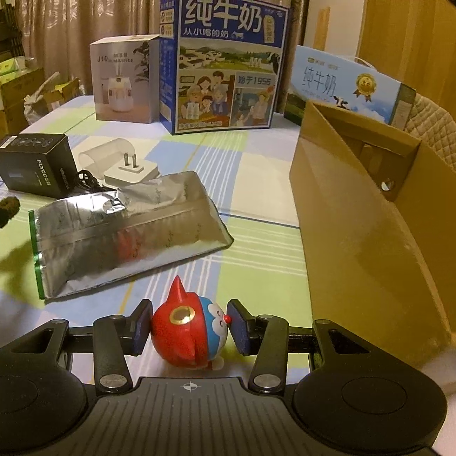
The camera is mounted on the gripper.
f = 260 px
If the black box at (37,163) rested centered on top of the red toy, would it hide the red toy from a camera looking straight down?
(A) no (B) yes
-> (B)
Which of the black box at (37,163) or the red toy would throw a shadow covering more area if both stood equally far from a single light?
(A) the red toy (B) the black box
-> (B)
